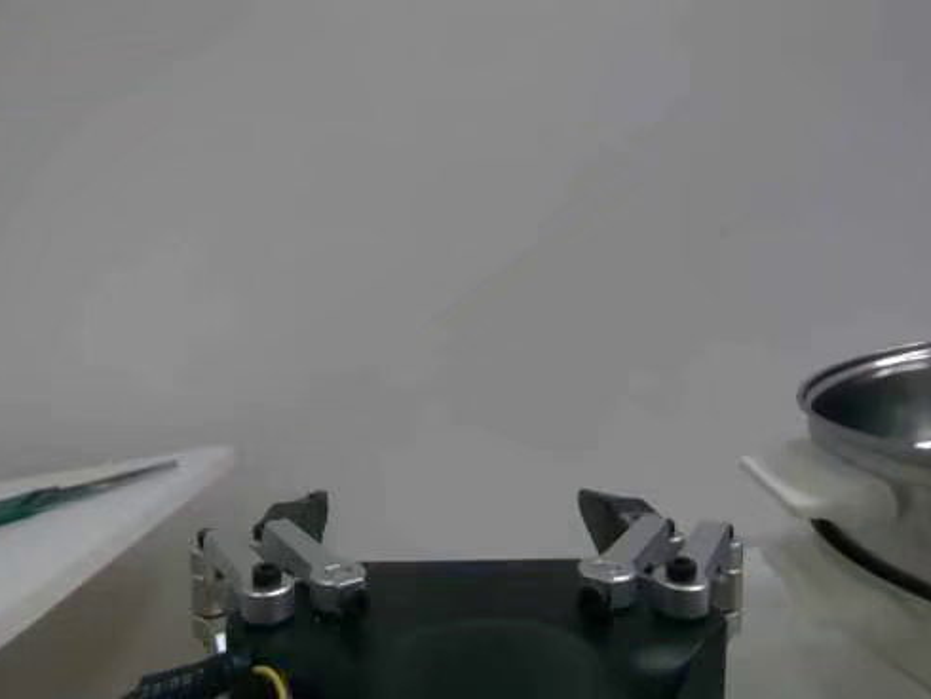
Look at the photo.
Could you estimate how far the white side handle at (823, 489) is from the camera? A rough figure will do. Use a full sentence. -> In camera coordinates, the white side handle at (823, 489) has a depth of 31 cm.
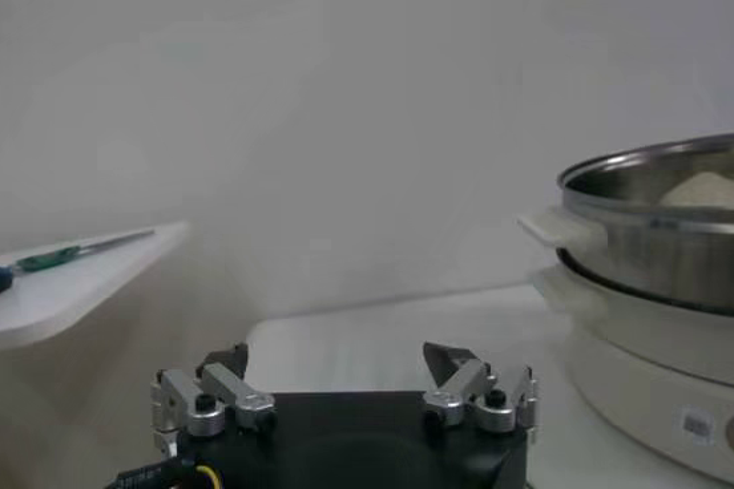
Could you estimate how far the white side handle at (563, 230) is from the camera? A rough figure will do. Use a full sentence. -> In camera coordinates, the white side handle at (563, 230) has a depth of 36 cm.
